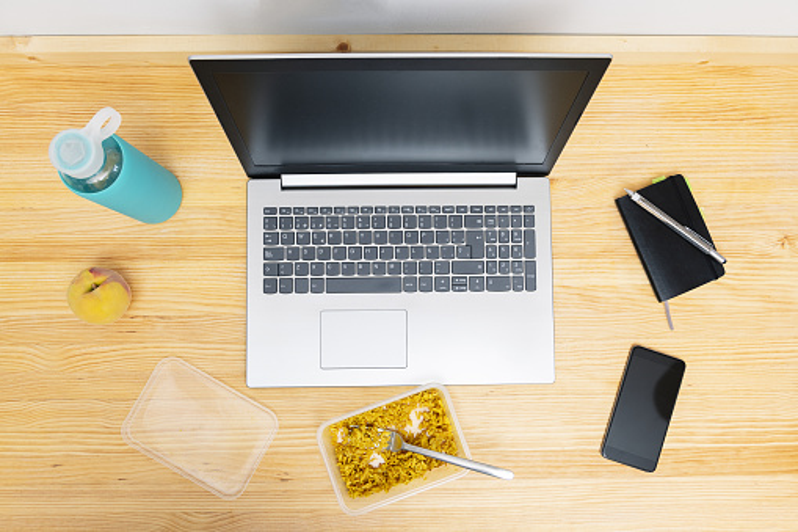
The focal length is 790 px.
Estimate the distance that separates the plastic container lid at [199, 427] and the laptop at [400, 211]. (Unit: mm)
About 362 mm apart.
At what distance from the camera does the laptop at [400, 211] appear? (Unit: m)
0.959 m.
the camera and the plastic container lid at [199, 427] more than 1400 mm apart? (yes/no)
No
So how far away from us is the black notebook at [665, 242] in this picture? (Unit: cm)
96.2 cm or so.
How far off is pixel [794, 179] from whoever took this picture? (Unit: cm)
About 98.4 cm.
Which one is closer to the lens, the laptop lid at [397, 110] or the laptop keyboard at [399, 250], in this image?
The laptop lid is in front.
